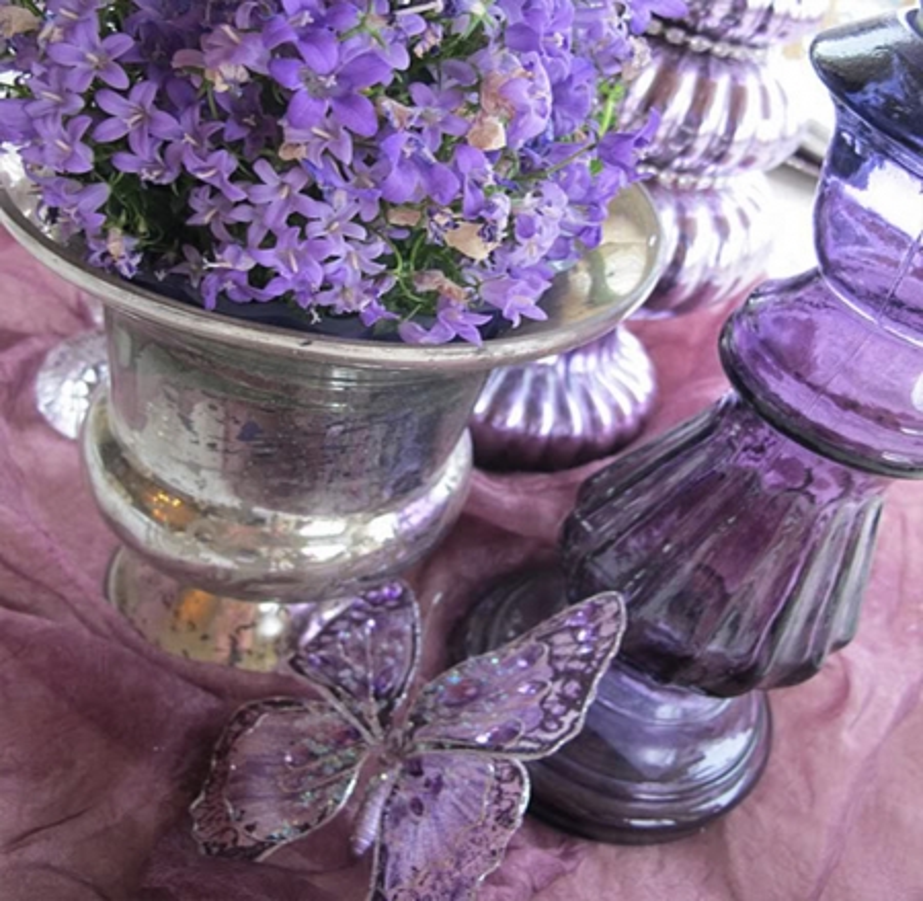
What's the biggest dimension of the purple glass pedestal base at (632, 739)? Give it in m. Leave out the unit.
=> 0.091
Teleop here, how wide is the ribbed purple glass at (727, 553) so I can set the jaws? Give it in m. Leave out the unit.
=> 0.082
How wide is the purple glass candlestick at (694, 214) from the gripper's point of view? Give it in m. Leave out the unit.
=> 0.072
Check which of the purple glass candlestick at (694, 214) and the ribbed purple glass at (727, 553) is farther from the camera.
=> purple glass candlestick
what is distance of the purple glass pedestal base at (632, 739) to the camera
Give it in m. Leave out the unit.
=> 0.482
